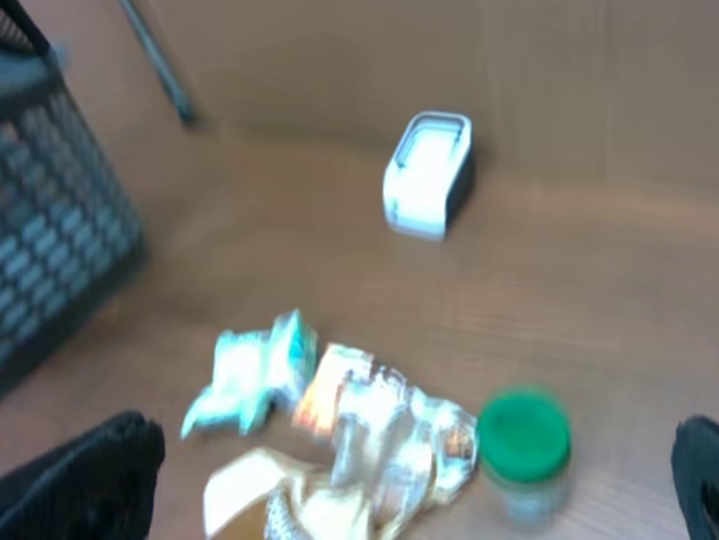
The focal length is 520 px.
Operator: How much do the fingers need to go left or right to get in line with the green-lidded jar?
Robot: Right: 65 millimetres
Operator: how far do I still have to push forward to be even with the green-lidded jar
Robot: 194 millimetres
